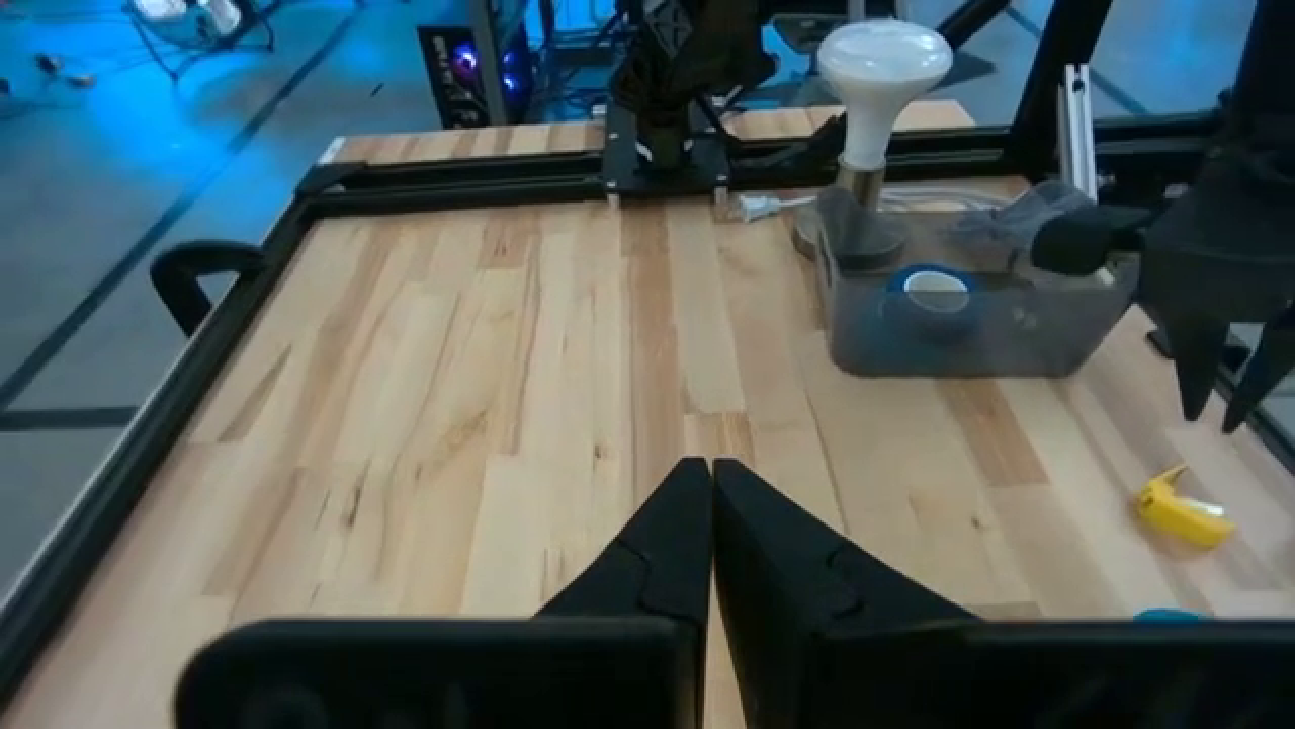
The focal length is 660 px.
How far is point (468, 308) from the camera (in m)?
0.551
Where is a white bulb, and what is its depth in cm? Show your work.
Location: (883, 57)
Edges: (818, 50), (904, 108)
Size in pixels = sqrt((904 - 818)**2 + (108 - 50)**2) = 104 px
Real size ~ 7.5 cm
Distance from the camera = focal length * real size / size in pixels = 660 * 7.5 / 104 = 47.6 cm
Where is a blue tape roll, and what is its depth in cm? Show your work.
Location: (933, 304)
Edges: (887, 296), (975, 307)
Size in pixels = sqrt((975 - 887)**2 + (307 - 296)**2) = 89 px
Real size ~ 6.0 cm
Distance from the camera = focal length * real size / size in pixels = 660 * 6.0 / 89 = 44.5 cm
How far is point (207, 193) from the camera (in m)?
2.530
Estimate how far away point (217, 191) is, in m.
2.540
